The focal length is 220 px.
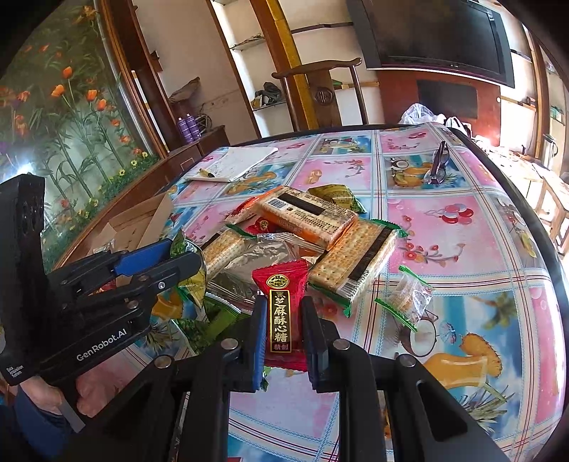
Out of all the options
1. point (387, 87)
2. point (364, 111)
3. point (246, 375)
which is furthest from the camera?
point (387, 87)

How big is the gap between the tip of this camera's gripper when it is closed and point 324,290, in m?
0.057

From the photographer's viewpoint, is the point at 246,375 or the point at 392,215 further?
the point at 392,215

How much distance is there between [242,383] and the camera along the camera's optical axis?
0.064 meters

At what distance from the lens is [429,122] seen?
1.266 feet

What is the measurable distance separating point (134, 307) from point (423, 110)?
1.660 m

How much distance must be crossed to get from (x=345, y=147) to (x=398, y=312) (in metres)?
0.392

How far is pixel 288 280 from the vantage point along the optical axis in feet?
0.415

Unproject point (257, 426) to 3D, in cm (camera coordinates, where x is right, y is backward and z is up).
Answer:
(-1.7, -11.5, -12.9)

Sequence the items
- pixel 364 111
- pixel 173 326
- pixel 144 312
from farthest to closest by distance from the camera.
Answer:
1. pixel 364 111
2. pixel 173 326
3. pixel 144 312

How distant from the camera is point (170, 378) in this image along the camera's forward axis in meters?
0.058

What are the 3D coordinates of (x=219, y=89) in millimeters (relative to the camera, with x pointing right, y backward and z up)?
(-499, -1382, 1265)

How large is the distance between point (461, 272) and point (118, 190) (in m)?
1.466

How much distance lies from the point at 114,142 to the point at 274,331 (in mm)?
1537

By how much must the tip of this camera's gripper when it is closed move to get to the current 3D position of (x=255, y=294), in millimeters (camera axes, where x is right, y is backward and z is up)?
(-22, -47, -4)

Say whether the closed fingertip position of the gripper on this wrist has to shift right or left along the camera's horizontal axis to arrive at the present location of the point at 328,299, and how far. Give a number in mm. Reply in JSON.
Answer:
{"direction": "right", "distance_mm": 39}

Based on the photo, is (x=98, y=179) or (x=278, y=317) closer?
(x=278, y=317)

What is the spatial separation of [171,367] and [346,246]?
0.171m

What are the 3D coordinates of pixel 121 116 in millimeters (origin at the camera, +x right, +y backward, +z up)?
(-1054, -964, 853)

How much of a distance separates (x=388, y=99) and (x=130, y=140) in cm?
175.8

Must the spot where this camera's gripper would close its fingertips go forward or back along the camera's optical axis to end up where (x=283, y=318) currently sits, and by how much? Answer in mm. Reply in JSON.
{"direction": "back", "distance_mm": 20}

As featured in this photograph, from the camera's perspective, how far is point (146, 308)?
0.100 meters

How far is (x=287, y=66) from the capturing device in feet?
3.586

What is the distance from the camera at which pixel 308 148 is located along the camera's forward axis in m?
0.467

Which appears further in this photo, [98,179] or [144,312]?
[98,179]

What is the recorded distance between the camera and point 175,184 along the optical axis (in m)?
0.558

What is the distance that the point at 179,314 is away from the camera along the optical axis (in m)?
0.214
